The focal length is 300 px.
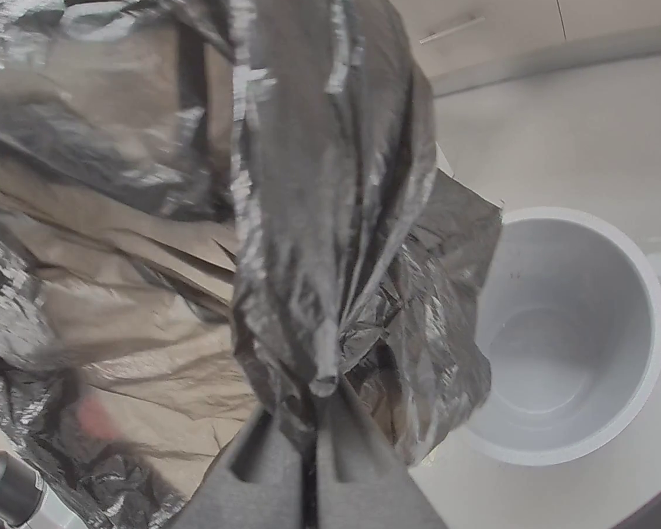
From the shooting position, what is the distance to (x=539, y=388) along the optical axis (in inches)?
15.64

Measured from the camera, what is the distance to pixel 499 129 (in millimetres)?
604

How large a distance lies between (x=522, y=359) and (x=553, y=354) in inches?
1.91

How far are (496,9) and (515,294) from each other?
0.537m

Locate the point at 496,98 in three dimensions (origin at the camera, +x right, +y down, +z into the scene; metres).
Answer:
(0.428, -0.391, 0.633)

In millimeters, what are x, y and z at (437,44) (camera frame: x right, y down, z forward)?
(253, -477, 546)

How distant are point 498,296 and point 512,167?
0.318 m

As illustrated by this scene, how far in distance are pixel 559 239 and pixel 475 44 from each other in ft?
1.682

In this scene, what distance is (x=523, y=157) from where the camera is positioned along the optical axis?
548 millimetres

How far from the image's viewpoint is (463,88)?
704 millimetres

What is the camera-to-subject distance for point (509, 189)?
54.8 cm

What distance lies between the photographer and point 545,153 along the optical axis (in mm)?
520

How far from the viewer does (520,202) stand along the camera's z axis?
1.729 feet

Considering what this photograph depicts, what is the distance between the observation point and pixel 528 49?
1.583ft

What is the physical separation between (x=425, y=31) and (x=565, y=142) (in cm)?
38.0

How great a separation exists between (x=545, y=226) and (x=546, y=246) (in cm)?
3.8

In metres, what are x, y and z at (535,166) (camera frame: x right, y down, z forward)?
(0.418, -0.178, 0.527)

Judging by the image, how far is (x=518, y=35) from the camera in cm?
46.1
